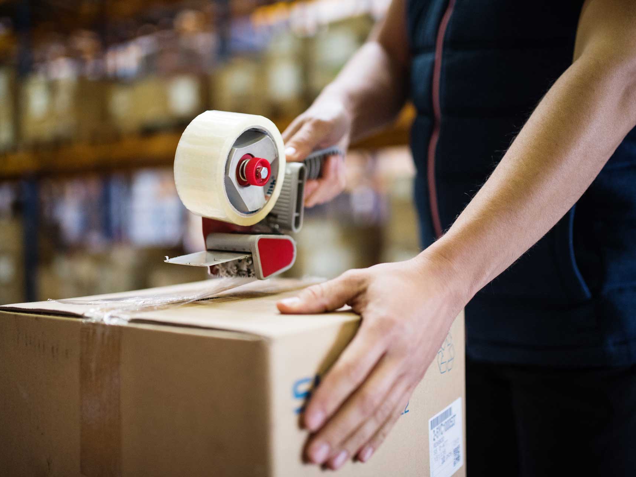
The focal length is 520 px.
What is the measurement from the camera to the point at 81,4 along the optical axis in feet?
11.8

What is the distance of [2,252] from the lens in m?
3.74

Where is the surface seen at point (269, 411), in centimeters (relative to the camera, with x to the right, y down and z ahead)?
(-4, 14, 42)

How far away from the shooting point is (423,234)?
0.98 meters

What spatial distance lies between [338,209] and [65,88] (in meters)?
1.82

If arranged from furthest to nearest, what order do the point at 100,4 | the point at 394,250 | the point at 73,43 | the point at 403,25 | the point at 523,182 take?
the point at 73,43
the point at 100,4
the point at 394,250
the point at 403,25
the point at 523,182

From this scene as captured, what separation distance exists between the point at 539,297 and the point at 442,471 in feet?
0.94

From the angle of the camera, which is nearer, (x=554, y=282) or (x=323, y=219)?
(x=554, y=282)

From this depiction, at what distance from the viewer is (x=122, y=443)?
0.52 meters

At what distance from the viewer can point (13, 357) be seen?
61 centimetres

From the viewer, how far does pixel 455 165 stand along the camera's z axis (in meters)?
0.84

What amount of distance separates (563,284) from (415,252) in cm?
132

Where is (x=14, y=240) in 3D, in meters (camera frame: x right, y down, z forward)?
(-2.15, 0.02, 3.72)

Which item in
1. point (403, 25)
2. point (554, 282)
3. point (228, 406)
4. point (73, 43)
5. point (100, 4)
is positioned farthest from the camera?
point (73, 43)

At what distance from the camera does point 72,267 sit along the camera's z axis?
10.9 ft

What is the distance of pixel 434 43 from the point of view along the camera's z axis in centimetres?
87

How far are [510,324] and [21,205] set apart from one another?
4006mm

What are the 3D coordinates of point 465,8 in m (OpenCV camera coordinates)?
(0.23, -0.36, 0.81)

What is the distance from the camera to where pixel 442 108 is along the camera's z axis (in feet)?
2.81

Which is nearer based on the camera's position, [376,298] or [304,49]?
[376,298]

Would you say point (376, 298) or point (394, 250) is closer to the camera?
point (376, 298)

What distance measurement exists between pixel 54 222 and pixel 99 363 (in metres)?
4.18

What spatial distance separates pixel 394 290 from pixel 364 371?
0.27 feet
